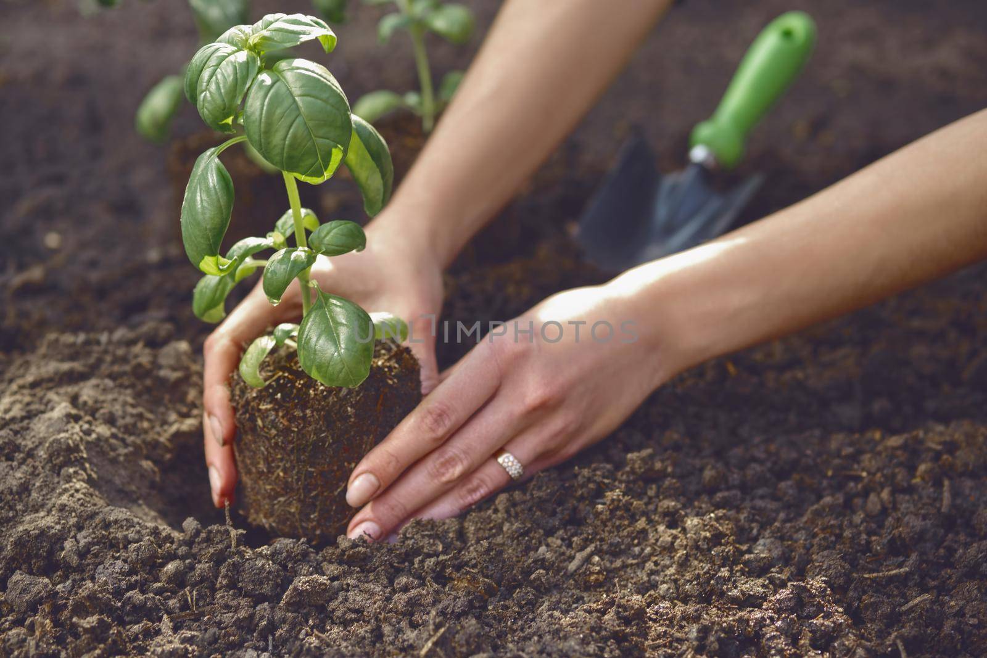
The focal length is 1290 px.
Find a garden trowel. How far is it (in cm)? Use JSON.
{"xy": [714, 150], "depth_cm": 84.2}
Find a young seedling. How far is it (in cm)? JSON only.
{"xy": [300, 153], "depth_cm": 47.9}
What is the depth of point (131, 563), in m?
0.543
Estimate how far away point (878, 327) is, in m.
0.724
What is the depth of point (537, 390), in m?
0.562
